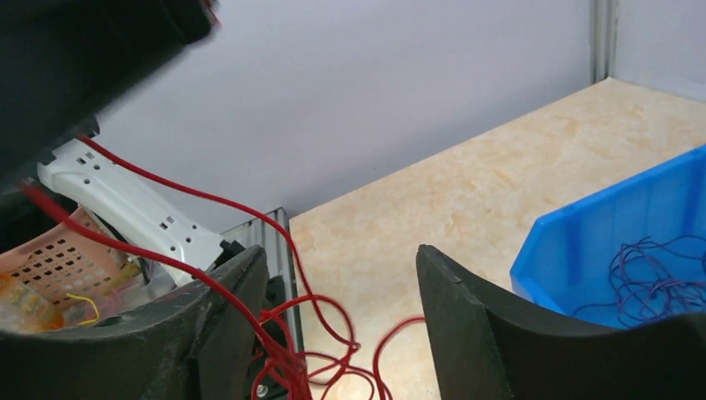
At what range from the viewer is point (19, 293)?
2.065ft

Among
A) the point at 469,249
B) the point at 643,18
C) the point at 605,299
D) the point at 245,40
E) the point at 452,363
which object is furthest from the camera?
the point at 643,18

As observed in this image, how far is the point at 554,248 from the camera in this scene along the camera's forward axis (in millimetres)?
361

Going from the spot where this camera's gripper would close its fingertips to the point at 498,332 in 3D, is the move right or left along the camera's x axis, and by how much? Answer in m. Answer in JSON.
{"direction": "right", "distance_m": 0.033}

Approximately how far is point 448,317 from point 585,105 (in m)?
0.726

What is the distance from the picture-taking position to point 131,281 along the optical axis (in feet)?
2.380

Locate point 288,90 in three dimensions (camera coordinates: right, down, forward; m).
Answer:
(-0.116, -0.201, 0.646)

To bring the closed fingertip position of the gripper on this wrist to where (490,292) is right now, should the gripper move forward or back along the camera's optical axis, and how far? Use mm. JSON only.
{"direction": "back", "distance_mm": 57}

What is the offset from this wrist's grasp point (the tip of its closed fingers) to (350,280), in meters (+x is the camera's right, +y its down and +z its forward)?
(-0.001, 0.095, 0.385)

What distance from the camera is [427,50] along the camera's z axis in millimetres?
662

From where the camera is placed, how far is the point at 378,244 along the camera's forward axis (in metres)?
0.573

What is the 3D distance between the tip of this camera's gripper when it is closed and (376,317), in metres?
0.342

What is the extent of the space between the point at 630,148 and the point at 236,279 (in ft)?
2.083

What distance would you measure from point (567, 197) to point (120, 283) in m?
0.824

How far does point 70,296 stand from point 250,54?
0.598 meters

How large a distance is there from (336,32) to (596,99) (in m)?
0.499

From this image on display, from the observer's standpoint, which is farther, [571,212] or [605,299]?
[605,299]

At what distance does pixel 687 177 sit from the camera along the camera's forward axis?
1.151 ft

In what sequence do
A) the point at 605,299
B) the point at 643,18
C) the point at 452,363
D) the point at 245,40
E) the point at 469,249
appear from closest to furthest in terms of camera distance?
the point at 452,363
the point at 605,299
the point at 469,249
the point at 245,40
the point at 643,18

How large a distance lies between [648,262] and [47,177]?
0.643 meters

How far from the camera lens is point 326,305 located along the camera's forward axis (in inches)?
20.13

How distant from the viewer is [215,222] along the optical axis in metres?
0.749

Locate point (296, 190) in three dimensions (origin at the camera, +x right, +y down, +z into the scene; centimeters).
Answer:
(-11.7, -2.5, 75.1)

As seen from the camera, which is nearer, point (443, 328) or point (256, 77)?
point (443, 328)

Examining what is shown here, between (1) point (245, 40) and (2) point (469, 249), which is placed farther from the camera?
(1) point (245, 40)

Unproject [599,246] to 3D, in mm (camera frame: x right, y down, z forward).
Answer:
(257, 46, 373)

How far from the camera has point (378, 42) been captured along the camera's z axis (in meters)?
0.635
